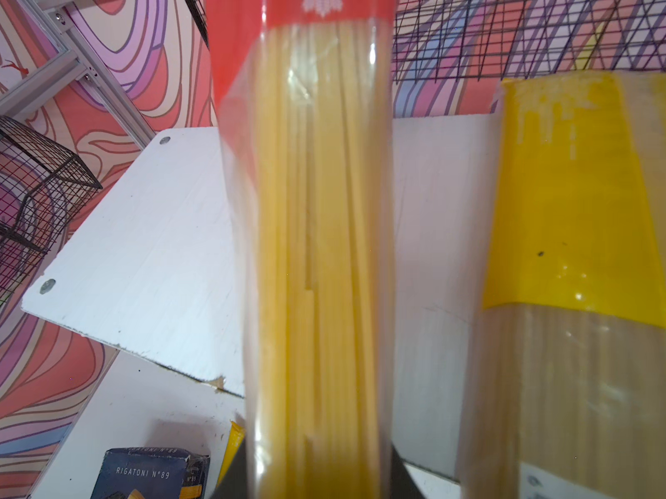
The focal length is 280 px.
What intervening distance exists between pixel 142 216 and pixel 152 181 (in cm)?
4.2

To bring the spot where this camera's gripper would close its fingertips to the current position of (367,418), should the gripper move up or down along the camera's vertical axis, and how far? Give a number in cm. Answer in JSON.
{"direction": "up", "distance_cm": 1.9}

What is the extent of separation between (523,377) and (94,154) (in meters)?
0.722

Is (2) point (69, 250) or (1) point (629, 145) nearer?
(1) point (629, 145)

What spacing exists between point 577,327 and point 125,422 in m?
0.655

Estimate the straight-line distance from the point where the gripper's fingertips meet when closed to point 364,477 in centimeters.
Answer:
4.3

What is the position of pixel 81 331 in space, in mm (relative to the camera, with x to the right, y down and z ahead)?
(-162, 49, 167)

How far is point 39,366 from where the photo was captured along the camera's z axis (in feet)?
1.587

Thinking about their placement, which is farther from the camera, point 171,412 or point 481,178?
point 171,412

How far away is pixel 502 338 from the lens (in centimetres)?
10.5

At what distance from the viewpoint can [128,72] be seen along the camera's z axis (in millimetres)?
494

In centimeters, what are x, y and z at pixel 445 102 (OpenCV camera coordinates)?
(15.1, -18.7, 39.4)

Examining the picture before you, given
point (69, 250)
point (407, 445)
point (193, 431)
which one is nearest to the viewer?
point (407, 445)

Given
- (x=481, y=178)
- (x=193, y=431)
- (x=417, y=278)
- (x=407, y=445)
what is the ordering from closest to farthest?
(x=407, y=445), (x=417, y=278), (x=481, y=178), (x=193, y=431)

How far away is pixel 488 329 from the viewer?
11.2 cm

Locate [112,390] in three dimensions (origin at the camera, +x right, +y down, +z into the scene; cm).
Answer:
(-43.6, 26.0, 51.5)

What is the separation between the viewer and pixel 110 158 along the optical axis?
551mm

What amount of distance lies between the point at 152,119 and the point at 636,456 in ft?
2.463

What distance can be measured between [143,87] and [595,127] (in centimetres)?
66.5

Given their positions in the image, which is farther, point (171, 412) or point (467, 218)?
point (171, 412)

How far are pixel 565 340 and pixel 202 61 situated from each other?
0.554m

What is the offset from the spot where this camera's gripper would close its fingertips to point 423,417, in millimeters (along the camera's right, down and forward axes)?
(44, 11, 19)

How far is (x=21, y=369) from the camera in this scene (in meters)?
0.459

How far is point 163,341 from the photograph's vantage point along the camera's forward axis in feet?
0.498

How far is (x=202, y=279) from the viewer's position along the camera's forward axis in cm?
17.0

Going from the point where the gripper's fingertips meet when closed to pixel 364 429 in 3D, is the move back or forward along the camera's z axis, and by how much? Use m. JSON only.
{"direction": "back", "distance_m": 0.038}

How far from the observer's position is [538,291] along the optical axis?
0.104 meters
